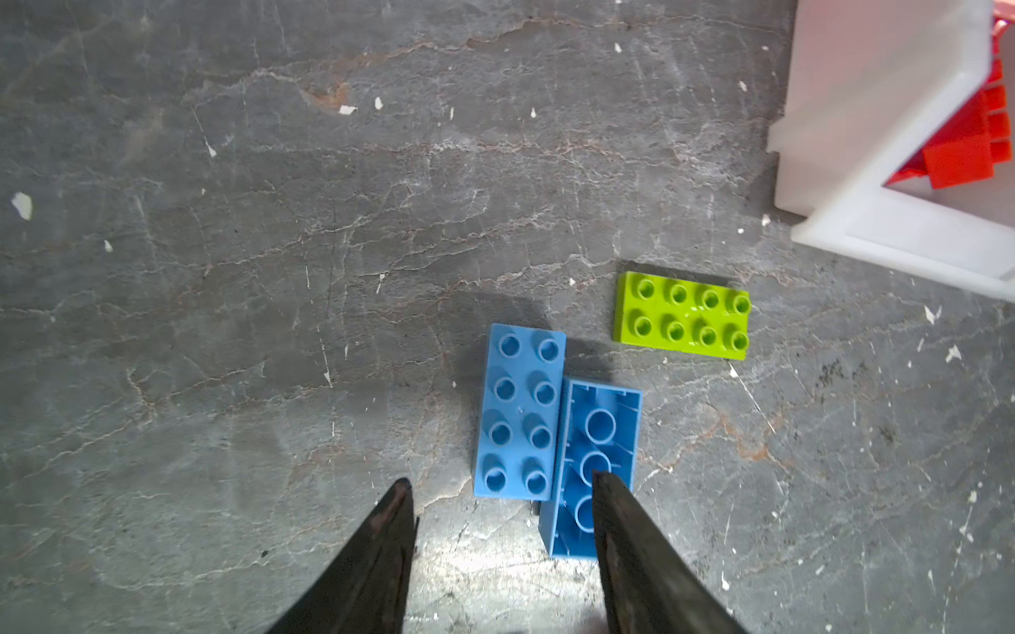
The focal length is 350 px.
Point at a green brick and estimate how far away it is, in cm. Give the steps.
Location: (682, 316)
Endpoints: (615, 306), (747, 325)
Size in the image = √((747 − 615)² + (325 − 306)²) = 133 px
Real size ≈ 6.6 cm
Depth = focal length × real size / size in the image = 350 × 6.6 / 133 = 17.4 cm
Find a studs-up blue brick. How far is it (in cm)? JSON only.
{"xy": [518, 411], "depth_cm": 14.4}
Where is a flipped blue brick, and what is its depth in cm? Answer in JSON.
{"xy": [599, 428], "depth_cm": 15.0}
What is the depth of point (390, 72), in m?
0.166
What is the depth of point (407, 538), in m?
0.088
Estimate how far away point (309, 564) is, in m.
0.146
